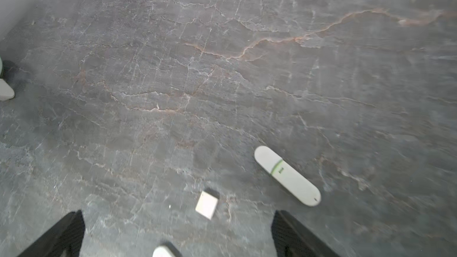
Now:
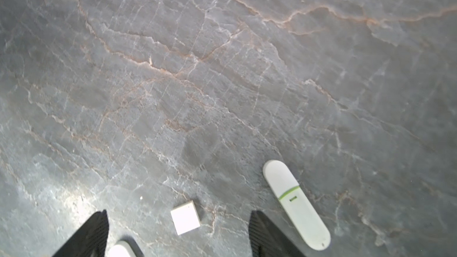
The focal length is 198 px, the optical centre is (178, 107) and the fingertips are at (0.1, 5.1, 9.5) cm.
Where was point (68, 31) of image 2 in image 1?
[100, 104]
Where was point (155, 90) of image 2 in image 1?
[165, 124]
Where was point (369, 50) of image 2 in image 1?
[302, 55]
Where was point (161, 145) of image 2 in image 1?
[176, 161]
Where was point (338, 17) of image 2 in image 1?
[275, 42]
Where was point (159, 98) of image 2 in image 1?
[169, 129]
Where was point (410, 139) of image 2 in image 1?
[354, 103]
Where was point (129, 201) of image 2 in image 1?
[161, 211]
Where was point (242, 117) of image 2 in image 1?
[230, 125]
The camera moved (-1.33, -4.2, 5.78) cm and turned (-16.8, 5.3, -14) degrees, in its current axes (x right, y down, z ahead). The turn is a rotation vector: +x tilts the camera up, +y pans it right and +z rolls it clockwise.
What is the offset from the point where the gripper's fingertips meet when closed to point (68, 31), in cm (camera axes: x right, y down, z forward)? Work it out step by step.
Same point in image 1: (100, 104)
Lens distortion: small
Corrected for the turn = (100, 104) rotated by (16.8, -5.3, 14) degrees = (83, 19)
Shift in x = 83 - 68 = 15 px
Pixels from centre = 83 - 178 = -95 px
Depth = (focal length × move right - pixels from centre × move ahead) / shift = (198 × (-1.33) - (-95) × 5.78) / 15 = (-263.34 - (-549.1)) / 15 = 285.76 / 15 = 19.1 cm
Right of the camera ≈ -10.6 cm
Down from the camera ≈ -6.9 cm
From the fingertips = (right, down, depth) - fingertips = (-10.6, -6.9, 19.1) - (0.1, 5.1, 9.5) = (-10.7, -12.0, 9.6) cm
Would closing now pinch that exact spot? no
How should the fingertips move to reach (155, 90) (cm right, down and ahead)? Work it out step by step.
Same point in image 1: (165, 124)
Lens distortion: small, but non-square pixels can throw off triangulation
Depth ≈ 17.0 cm
Right of the camera = (x - centre x) × depth / focal length = (155 - 178) × 17.0 / 198 = -2.0 cm
Down from the camera = (y - centre y) × depth / focal length = (90 - 107) × 17.0 / 198 = -1.5 cm
From the fingertips = (right, down, depth) - fingertips = (-2.0, -1.5, 17.0) - (0.1, 5.1, 9.5) = (-2.1, -6.6, 7.5) cm
Would closing now pinch that exact spot? no
